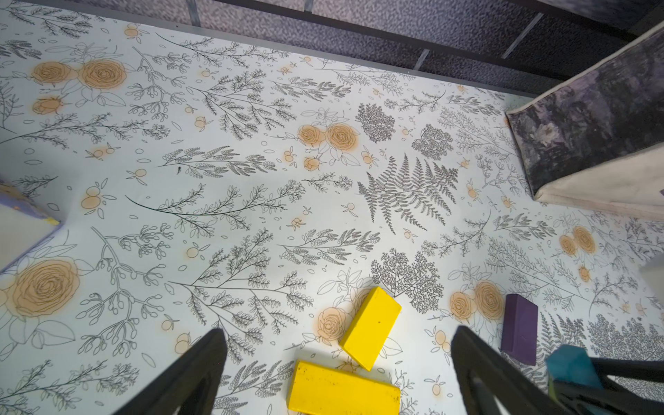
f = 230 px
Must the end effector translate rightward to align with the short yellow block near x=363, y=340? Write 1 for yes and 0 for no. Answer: 1
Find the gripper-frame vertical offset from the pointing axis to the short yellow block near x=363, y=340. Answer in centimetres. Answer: It's 10.3 centimetres down.
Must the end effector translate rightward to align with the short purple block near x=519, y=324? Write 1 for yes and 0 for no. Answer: 1
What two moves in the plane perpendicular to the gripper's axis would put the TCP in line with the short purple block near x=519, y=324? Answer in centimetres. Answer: You'd move 19.9 centimetres right and 13.2 centimetres down.
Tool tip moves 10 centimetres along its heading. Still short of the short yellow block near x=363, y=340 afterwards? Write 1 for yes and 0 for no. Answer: 0
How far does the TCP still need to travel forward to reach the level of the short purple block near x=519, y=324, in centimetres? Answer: The short purple block near x=519, y=324 is 10.7 centimetres ahead.
